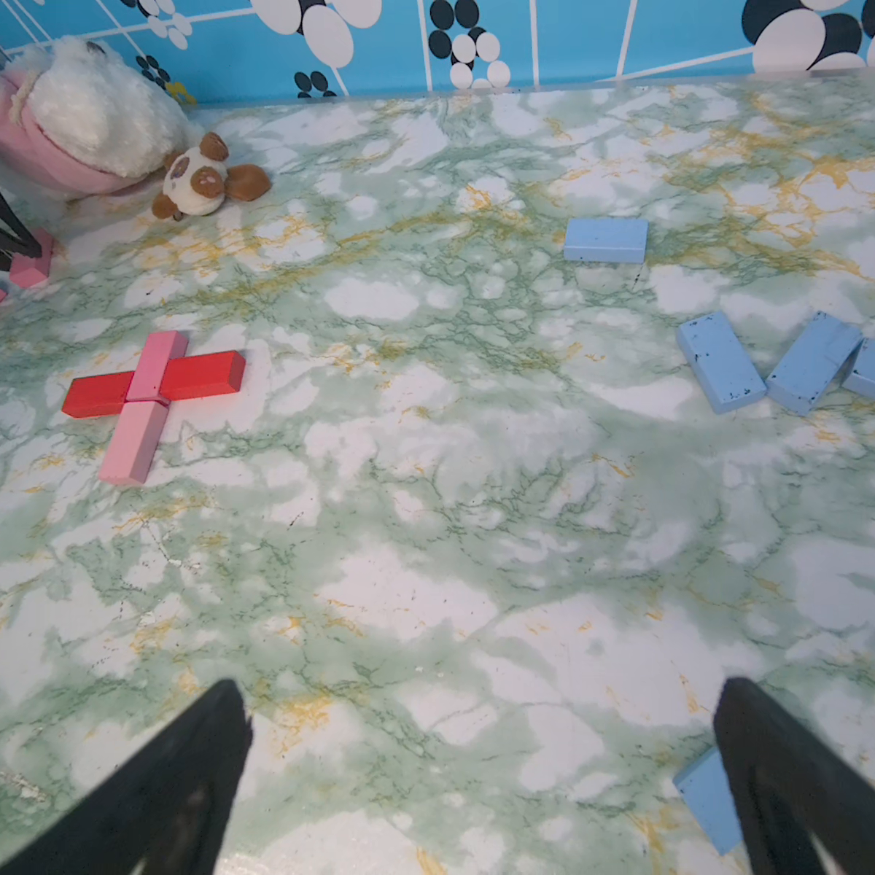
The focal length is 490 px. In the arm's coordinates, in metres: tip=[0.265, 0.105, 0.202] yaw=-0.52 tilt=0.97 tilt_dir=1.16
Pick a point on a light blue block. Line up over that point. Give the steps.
Light blue block: at (828, 341)
Where the gripper would land: (526, 710)
Error right in the image ≈ 0.196 m
Error up in the image ≈ 0.191 m
Image right, in the arm's axes = (cos(yaw), sin(yaw)) = (cos(-0.52), sin(-0.52)) = (0.868, -0.497)
Image up, in the arm's axes = (-sin(yaw), cos(yaw)) = (0.497, 0.868)
Move = error right * image right + error up * image up = 0.196 * (0.868, -0.497) + 0.191 * (0.497, 0.868) = (0.265, 0.068) m
Target = tip + move = (0.265, 0.105) + (0.265, 0.068) = (0.530, 0.173) m
Length of the move = sqrt(0.265^2 + 0.068^2) = 0.274 m
Lined up already (within 0.02 m)? 0.274 >= 0.02, so no
